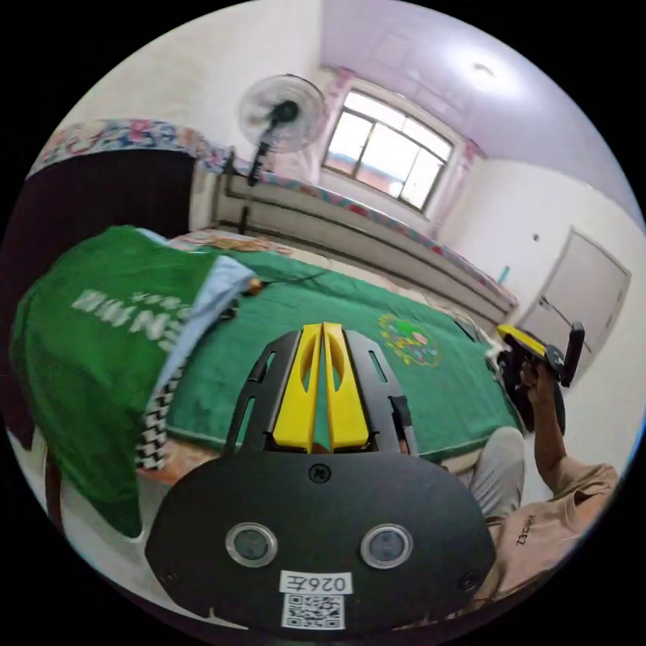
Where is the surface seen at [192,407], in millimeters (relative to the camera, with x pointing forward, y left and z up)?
(274, 243, -141)

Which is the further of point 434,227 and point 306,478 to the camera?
point 434,227

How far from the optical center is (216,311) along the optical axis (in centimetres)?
29.0

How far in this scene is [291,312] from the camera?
0.584m

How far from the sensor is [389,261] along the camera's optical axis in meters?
1.673

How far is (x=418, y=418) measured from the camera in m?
0.427

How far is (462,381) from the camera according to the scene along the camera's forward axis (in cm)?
61.7

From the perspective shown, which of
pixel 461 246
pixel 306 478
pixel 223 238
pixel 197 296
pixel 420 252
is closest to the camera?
pixel 306 478

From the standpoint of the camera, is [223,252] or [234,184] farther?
[234,184]

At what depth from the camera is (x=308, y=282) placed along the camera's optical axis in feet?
2.497

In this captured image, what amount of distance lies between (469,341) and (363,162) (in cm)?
358.4

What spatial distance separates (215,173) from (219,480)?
5.697ft

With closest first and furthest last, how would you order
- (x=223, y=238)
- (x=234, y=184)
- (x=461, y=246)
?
(x=223, y=238) < (x=234, y=184) < (x=461, y=246)

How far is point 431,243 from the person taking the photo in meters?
1.548

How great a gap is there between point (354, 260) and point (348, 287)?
0.947 metres

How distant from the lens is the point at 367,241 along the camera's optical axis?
154.9cm

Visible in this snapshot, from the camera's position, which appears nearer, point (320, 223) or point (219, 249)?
point (219, 249)

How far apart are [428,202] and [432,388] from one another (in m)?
4.174

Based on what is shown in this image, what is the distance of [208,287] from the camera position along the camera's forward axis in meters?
0.269

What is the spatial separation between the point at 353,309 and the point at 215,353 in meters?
0.510

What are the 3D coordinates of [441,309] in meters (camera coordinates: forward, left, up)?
(1.186, -0.810, 0.142)

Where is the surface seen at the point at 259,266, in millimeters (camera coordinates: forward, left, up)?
(716, 275, 254)

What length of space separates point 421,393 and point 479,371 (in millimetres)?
509
